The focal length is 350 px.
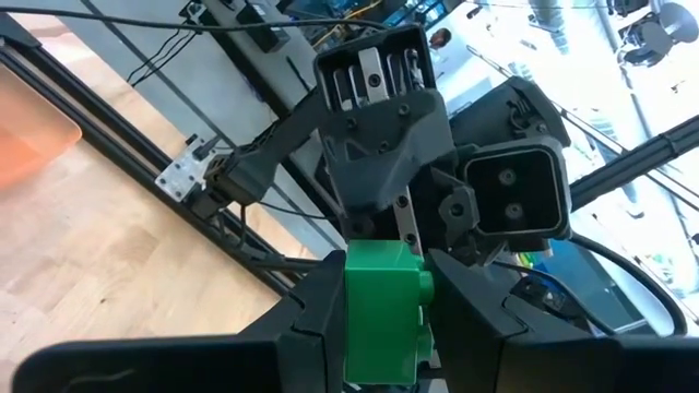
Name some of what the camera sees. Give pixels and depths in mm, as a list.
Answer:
- green block [381, 314]: 92 mm

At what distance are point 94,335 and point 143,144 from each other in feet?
1.011

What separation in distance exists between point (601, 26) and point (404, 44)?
4486mm

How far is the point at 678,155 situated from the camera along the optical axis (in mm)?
500

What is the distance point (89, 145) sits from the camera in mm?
515

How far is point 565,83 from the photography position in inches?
153.91

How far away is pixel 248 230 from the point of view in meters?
0.675

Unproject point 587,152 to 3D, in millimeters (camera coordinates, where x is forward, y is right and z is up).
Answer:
(3877, 2596, 529)

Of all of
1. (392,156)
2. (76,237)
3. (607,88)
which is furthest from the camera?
(607,88)

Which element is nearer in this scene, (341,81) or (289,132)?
(341,81)

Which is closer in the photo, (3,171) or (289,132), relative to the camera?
(3,171)

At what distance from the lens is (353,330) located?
3.63 inches

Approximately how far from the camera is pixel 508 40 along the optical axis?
13.617ft

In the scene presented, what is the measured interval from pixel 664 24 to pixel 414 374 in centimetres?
260.2

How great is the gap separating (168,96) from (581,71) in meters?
4.013

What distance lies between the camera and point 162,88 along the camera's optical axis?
2054 millimetres

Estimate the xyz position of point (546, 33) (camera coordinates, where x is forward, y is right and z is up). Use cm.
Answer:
(386.8, 214.6, 184.4)

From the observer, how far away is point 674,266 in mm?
3643
